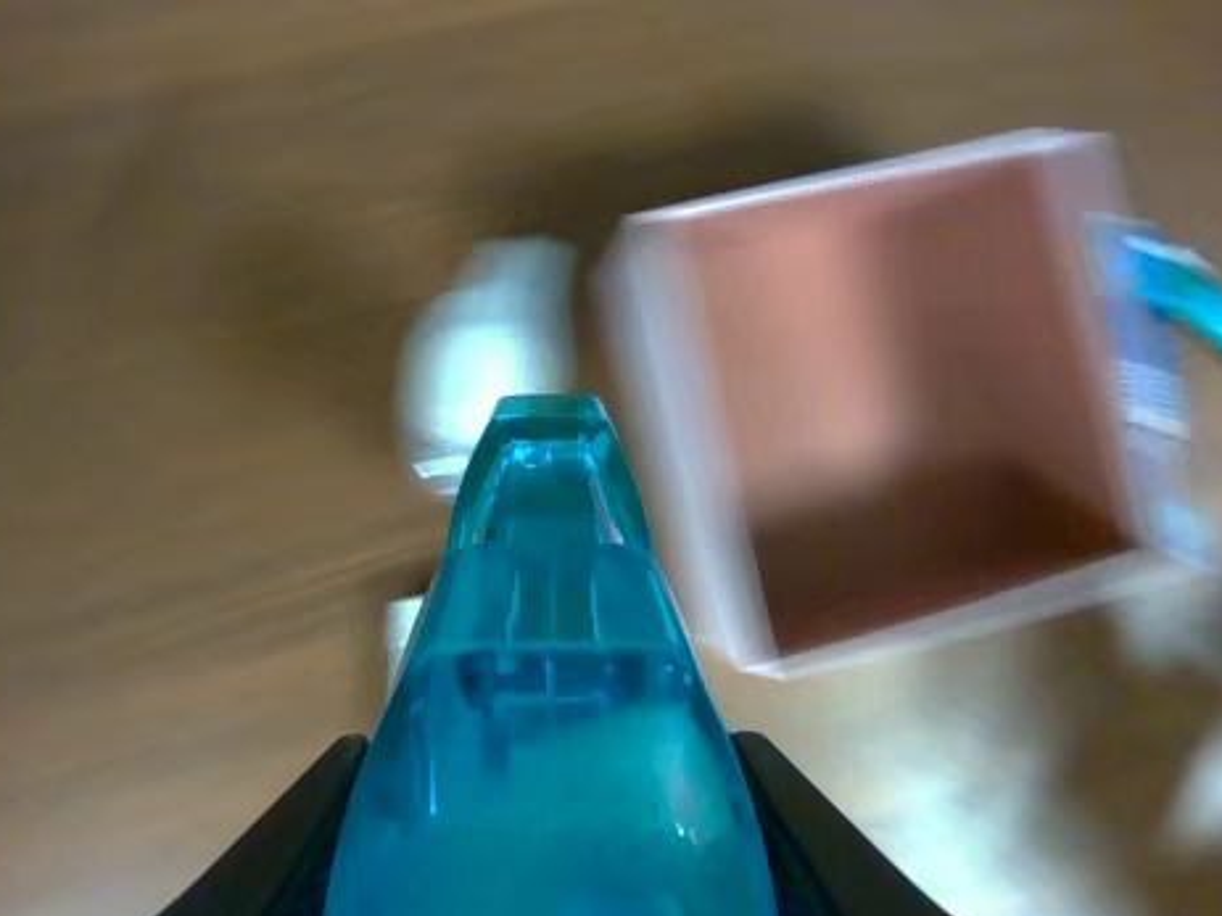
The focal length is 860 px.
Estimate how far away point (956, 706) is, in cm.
44.3
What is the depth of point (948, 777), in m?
0.443
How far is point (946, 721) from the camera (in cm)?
44.3
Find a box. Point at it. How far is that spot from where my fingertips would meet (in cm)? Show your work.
Where the fingertips would meet: at (553, 780), depth ~ 9.5 cm
Box: at (893, 360), depth ~ 43.9 cm
Forward = object depth - fingertip depth = 43.9 - 9.5 = 34.4 cm
Right of the fingertips ~ 17.1 cm
Down from the fingertips ~ -9.4 cm
Distance = sqrt(forward**2 + right**2 + down**2) = sqrt(34.4**2 + 17.1**2 + (-9.4)**2) = 39.5 cm
